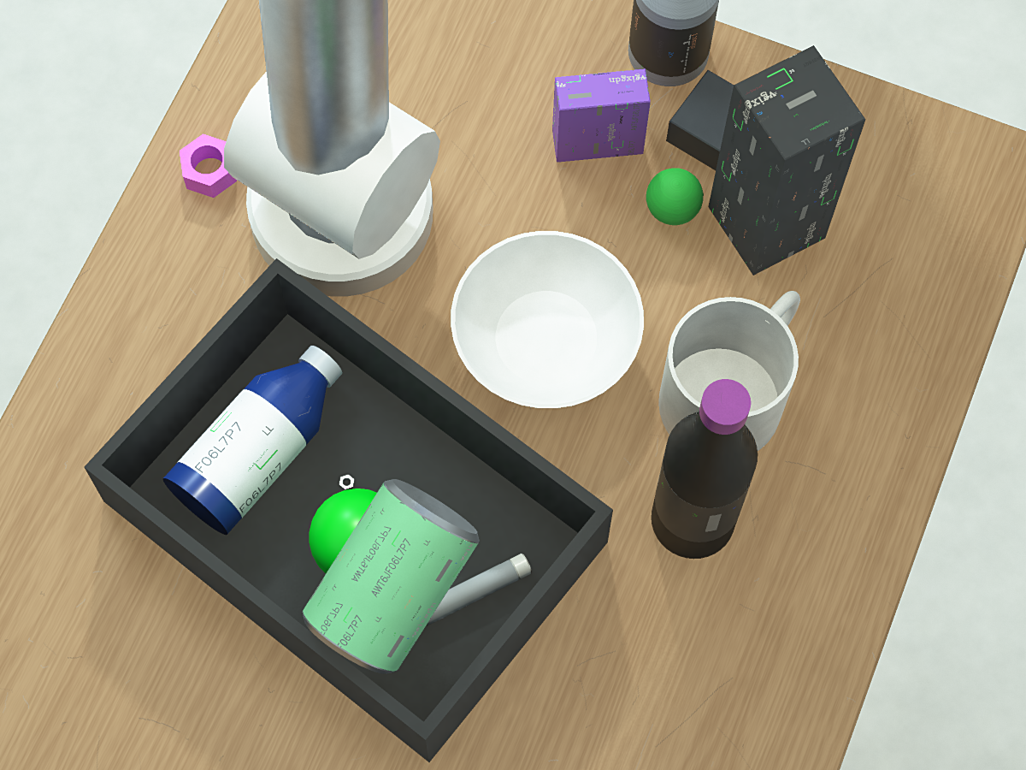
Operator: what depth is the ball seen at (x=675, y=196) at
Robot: 1.5 metres
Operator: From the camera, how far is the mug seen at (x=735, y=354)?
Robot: 1.5 metres
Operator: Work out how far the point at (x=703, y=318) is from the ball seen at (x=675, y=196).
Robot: 0.1 metres
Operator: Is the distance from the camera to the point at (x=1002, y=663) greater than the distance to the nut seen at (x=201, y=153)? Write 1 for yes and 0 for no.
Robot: 1
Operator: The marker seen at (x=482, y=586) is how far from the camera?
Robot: 1.4 metres
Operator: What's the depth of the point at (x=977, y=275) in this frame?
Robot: 1.5 metres
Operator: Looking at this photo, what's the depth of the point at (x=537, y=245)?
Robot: 1.5 metres
